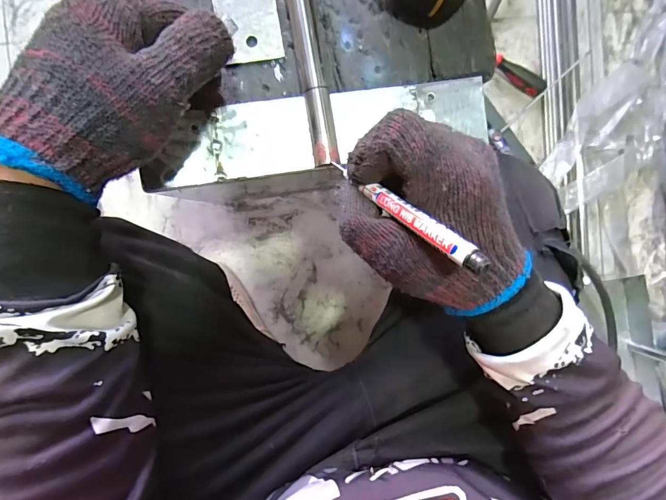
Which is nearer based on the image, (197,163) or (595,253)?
(197,163)

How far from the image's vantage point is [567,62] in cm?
70.1

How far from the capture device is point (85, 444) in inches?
8.09

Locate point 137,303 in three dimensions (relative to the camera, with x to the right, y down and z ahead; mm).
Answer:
(-133, 36, 273)

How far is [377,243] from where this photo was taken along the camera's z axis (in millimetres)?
227

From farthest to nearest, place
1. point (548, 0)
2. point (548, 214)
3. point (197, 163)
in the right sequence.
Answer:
point (548, 0), point (548, 214), point (197, 163)

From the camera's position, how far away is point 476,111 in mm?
293

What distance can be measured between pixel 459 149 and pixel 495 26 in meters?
0.650

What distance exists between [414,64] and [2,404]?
1.038 feet

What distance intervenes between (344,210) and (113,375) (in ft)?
0.519

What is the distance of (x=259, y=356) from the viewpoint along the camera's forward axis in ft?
1.114

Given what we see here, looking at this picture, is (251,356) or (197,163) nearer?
(197,163)

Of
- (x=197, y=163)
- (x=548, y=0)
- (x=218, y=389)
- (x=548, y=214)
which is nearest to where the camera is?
(x=197, y=163)

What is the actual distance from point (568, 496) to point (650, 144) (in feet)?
2.329

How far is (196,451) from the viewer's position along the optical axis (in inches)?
11.34

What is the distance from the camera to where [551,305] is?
24.2 cm

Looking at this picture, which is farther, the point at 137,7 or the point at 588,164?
the point at 588,164

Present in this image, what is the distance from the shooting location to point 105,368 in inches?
8.61

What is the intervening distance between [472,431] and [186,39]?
36.0 cm

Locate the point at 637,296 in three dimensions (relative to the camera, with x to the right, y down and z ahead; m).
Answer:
(0.528, 0.080, 0.684)

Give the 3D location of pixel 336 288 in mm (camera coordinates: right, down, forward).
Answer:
(6, 67, 699)

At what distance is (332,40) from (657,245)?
773 millimetres

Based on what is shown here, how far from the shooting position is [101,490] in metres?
0.213
